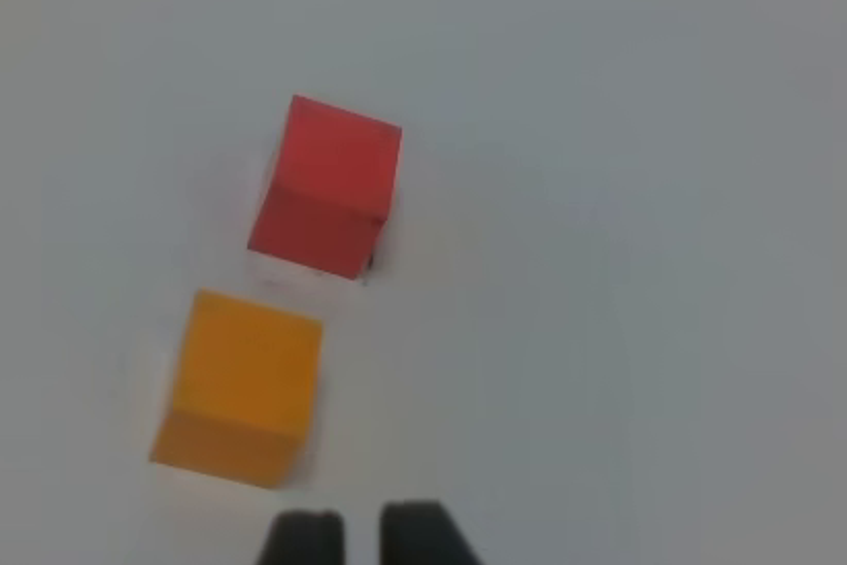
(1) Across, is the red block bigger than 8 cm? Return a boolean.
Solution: false
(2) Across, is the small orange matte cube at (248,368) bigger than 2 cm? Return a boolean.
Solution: true
